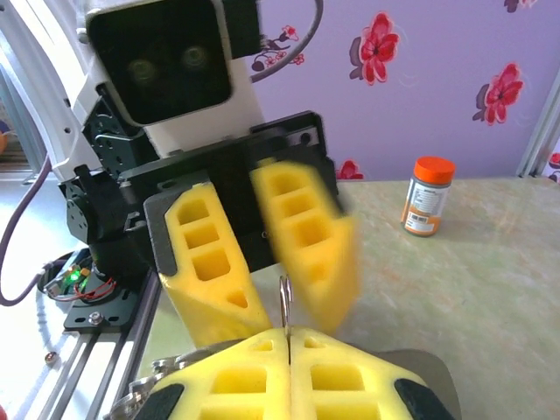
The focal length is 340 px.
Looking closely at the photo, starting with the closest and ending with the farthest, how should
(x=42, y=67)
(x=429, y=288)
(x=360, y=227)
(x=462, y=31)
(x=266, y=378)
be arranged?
(x=266, y=378)
(x=42, y=67)
(x=429, y=288)
(x=360, y=227)
(x=462, y=31)

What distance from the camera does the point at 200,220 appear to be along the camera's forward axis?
4.70 inches

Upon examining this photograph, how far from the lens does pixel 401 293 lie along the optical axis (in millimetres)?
411

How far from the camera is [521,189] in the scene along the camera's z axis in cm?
63.8

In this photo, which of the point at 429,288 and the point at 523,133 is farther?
the point at 523,133

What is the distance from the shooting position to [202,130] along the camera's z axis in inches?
5.95

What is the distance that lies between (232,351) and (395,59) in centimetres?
67.0

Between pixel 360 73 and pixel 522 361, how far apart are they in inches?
20.28

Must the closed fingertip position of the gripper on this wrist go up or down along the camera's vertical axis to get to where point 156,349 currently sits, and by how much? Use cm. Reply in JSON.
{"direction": "down", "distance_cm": 10.4}

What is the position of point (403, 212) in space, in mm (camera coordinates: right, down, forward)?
(185, 2, 518)

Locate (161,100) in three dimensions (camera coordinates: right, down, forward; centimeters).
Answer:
(-4.3, -4.0, 12.2)

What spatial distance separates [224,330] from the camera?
0.100 meters

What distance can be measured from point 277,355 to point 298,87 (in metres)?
0.628

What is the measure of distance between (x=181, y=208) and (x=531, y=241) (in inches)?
21.86

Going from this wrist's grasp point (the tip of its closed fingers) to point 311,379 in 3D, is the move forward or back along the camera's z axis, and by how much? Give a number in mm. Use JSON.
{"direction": "back", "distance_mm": 24}

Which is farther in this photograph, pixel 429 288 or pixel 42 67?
pixel 429 288

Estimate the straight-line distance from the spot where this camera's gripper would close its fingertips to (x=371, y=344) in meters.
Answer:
0.292

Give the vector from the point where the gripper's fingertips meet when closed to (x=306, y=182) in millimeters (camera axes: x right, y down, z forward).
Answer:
(7, -47, 35)

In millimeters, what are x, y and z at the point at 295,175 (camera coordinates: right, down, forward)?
(5, -13, 130)

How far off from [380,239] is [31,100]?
1.462ft

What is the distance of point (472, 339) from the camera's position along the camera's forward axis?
0.356 meters

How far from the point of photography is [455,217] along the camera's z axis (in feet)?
1.816

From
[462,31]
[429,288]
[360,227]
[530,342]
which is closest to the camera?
[530,342]

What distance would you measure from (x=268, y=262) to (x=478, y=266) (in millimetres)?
389

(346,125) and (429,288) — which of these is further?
(346,125)

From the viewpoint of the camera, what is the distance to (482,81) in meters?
0.657

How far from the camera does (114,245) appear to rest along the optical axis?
0.380 m
